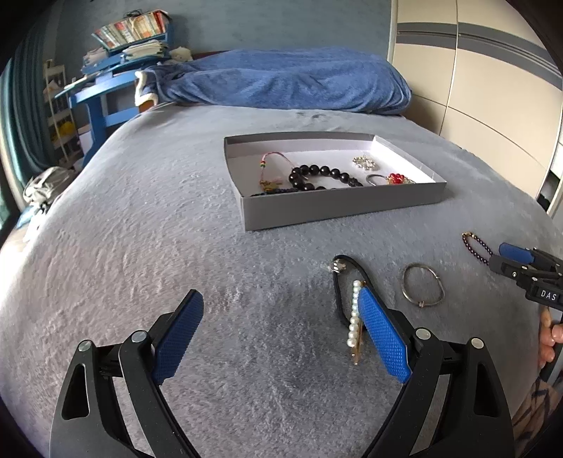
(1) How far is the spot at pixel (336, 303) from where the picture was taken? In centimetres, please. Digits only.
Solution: 14.5
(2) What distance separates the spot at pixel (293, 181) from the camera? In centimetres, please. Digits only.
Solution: 25.1
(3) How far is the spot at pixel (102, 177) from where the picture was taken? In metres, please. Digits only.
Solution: 0.265
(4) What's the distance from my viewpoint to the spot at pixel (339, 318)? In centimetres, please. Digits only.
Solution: 13.5
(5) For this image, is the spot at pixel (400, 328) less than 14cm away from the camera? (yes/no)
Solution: Yes.
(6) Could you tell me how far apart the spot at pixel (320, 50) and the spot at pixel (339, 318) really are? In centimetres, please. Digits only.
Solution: 144.9
